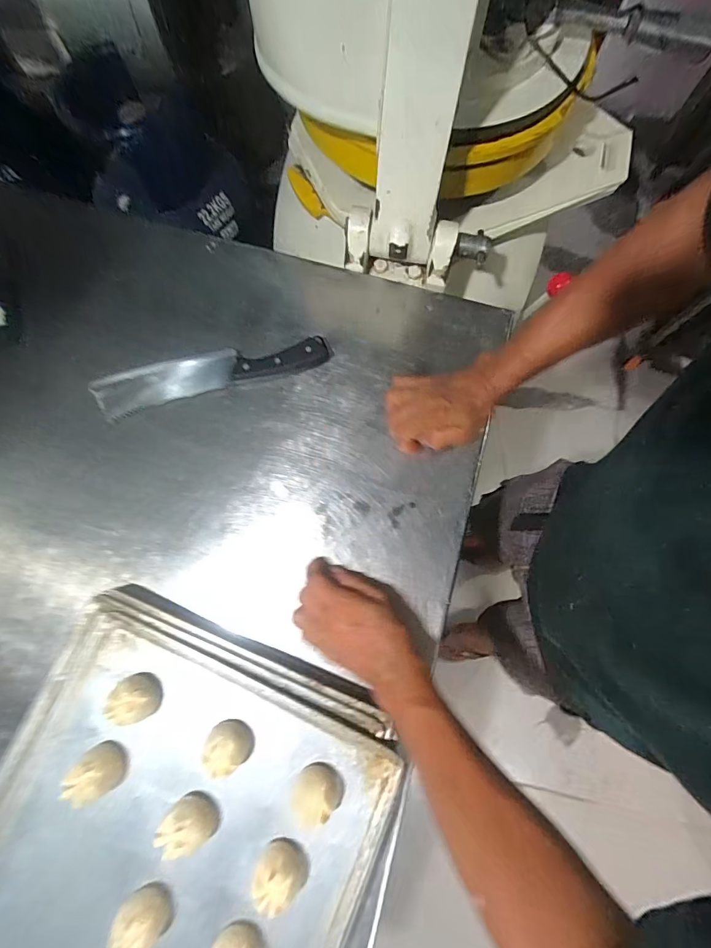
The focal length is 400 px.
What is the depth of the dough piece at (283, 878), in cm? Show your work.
Opposite edges: (297, 843), (259, 914)
Physical size across the line of sight ≈ 6.9 cm
Size in the image = √((297 - 259)² + (914 - 843)²) = 81 px
Depth = focal length · physical size / size in the image = 400 · 6.9 / 81 = 34.1 cm
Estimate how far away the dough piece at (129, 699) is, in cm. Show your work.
Opposite edges: (106, 699), (162, 699)
Physical size across the line of sight ≈ 5.3 cm
Size in the image = 162 - 106 = 56 px
Depth = focal length · physical size / size in the image = 400 · 5.3 / 56 = 37.9 cm
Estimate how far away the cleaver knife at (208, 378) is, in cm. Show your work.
Opposite edges: (96, 401), (327, 342)
Physical size across the line of sight ≈ 30.4 cm
Size in the image = √((327 - 96)² + (401 - 342)²) = 238 px
Depth = focal length · physical size / size in the image = 400 · 30.4 / 238 = 51.1 cm
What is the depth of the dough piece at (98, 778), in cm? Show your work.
Opposite edges: (122, 746), (67, 802)
Physical size across the line of sight ≈ 7.2 cm
Size in the image = √((122 - 67)² + (802 - 746)²) = 78 px
Depth = focal length · physical size / size in the image = 400 · 7.2 / 78 = 36.9 cm
